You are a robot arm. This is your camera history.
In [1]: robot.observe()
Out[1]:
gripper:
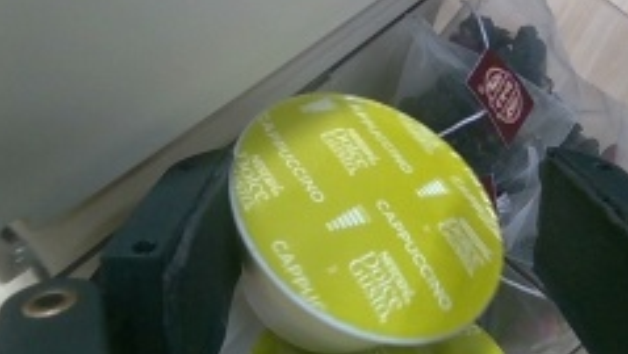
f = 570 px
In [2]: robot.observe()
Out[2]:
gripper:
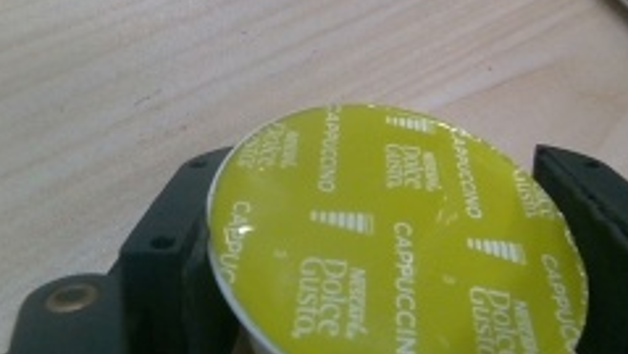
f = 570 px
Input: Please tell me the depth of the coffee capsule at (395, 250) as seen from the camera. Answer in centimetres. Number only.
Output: 6.9
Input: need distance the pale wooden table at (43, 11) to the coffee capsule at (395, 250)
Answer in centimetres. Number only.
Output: 11.0
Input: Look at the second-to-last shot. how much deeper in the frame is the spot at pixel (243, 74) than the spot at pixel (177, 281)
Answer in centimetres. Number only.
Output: 3.8
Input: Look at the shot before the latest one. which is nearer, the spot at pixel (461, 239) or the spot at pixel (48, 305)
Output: spot at pixel (48, 305)
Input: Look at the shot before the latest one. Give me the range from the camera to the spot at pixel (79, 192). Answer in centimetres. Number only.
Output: 8.6
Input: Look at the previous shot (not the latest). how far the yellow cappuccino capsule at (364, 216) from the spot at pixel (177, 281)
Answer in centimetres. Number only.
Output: 4.3
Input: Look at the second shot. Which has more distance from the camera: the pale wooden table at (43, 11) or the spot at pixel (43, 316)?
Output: pale wooden table at (43, 11)
